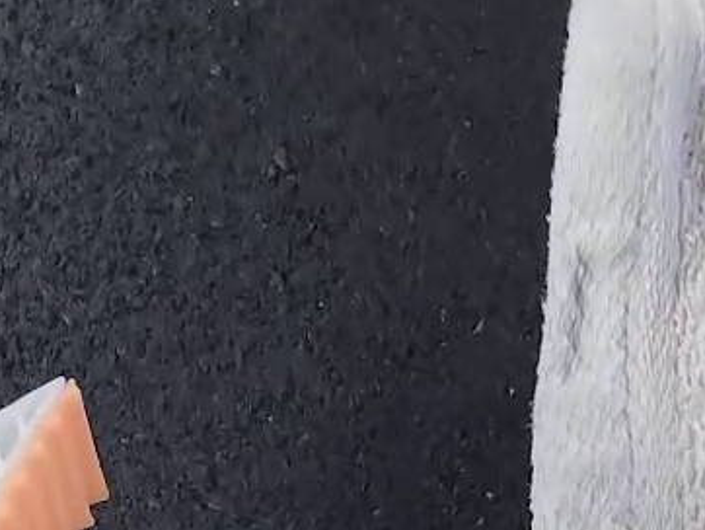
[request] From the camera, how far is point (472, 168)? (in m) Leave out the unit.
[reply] 0.150
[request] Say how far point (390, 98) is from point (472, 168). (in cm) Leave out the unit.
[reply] 1.6
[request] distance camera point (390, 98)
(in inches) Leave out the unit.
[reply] 6.1
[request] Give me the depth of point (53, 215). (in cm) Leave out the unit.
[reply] 15.7
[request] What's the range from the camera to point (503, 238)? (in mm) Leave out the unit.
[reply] 146
